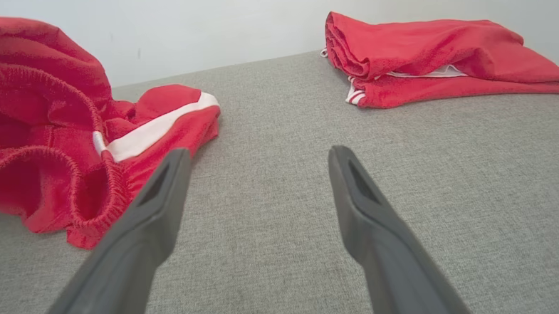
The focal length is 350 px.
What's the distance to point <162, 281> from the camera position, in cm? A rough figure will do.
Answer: 20 centimetres
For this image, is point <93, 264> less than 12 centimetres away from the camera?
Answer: yes
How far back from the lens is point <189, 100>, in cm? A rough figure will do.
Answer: 31 centimetres
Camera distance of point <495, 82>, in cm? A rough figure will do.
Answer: 31 centimetres
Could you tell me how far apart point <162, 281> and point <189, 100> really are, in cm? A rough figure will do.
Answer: 16 centimetres
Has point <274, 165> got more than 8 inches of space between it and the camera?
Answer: yes
